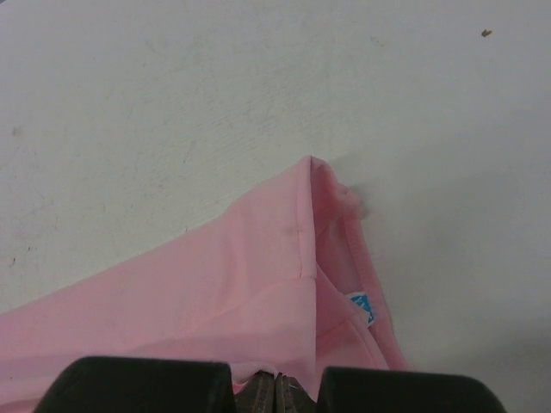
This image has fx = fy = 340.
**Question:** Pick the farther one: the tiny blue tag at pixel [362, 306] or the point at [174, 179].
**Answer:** The point at [174, 179], by depth.

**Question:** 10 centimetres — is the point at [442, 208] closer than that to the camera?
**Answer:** no

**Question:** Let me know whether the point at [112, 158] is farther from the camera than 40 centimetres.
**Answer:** no

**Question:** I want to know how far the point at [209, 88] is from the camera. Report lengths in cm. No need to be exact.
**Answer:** 28 centimetres or so.

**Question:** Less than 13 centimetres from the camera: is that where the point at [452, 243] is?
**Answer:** no

